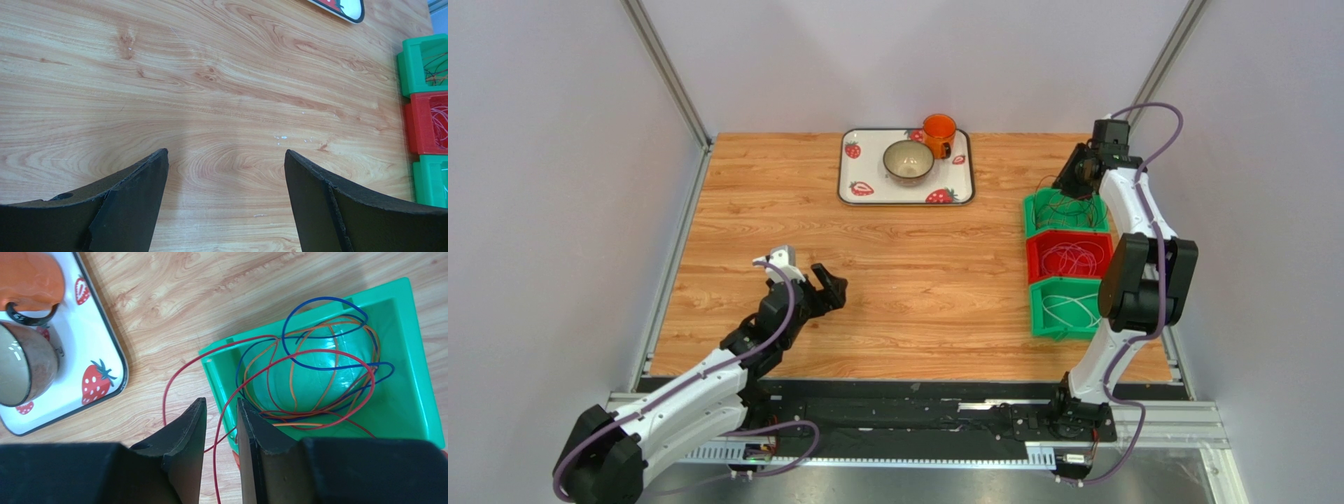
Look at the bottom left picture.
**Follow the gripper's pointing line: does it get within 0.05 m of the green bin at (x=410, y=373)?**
no

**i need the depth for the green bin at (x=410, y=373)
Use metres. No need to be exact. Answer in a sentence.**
Measured from the camera, the green bin at (x=410, y=373) is 0.15 m away.

